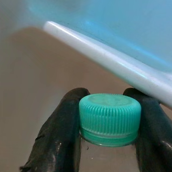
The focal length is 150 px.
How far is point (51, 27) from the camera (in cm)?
7.0
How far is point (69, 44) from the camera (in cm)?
7.2
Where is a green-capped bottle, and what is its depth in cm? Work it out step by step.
Position in the image: (109, 117)
Endpoints: (79, 120), (140, 120)
Span in the image = 140 − 79 = 61 px
Real span ≈ 2.7 cm
Depth = focal length × real span ÷ span in the image = 150 × 2.7 ÷ 61 = 6.6 cm
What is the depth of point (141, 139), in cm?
6.7
